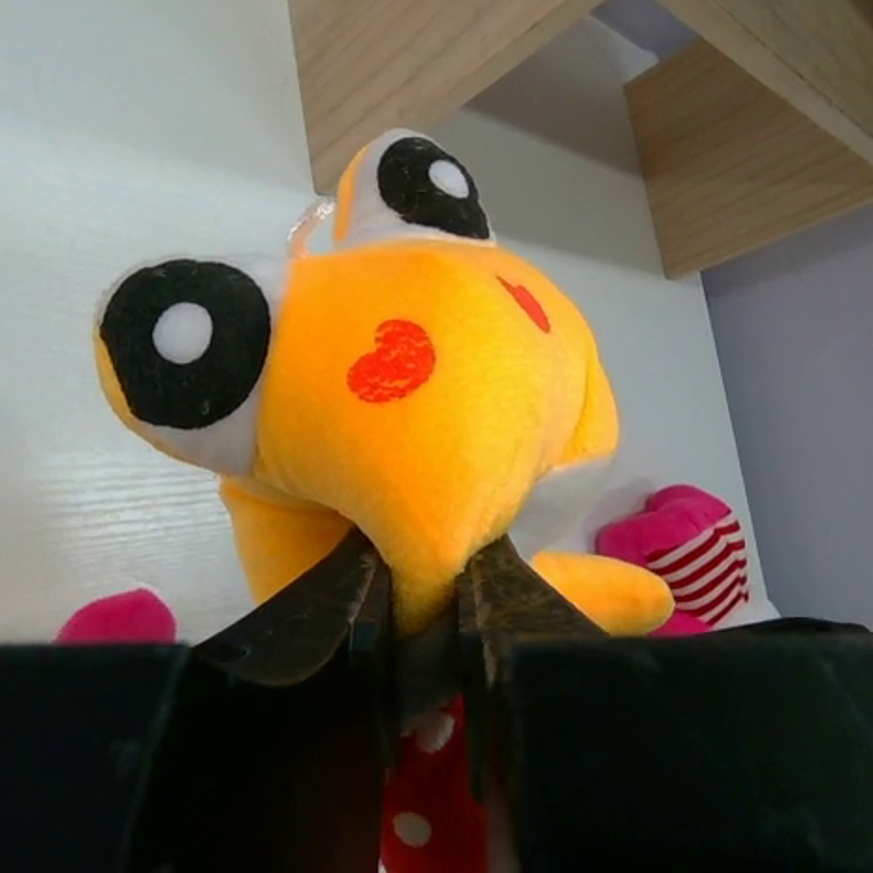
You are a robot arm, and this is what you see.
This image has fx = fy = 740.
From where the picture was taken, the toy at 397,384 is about 0.11 metres away.
